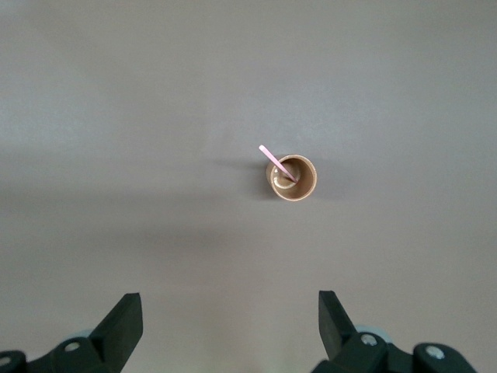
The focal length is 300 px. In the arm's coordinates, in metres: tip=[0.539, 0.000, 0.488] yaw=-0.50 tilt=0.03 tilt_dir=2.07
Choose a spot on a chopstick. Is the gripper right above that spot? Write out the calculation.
Chopstick: pixel (277, 163)
Going straight down, the gripper lands at: (249, 192)
Offset right in the image: about 0.054 m
Offset up in the image: about 0.064 m
Image right, in the arm's axes = (cos(yaw), sin(yaw)) = (cos(-0.50), sin(-0.50)) = (0.878, -0.479)
Image up, in the arm's axes = (-sin(yaw), cos(yaw)) = (0.479, 0.878)
Move = offset right * image right + offset up * image up = 0.054 * (0.878, -0.479) + 0.064 * (0.479, 0.878) = (0.078, 0.030) m
Goal = tip + move = (0.539, 0.000) + (0.078, 0.030) = (0.617, 0.030) m
Length of the move = sqrt(0.078^2 + 0.030^2) = 0.084 m
Lined up (within 0.02 m)? 0.084 >= 0.02, so no
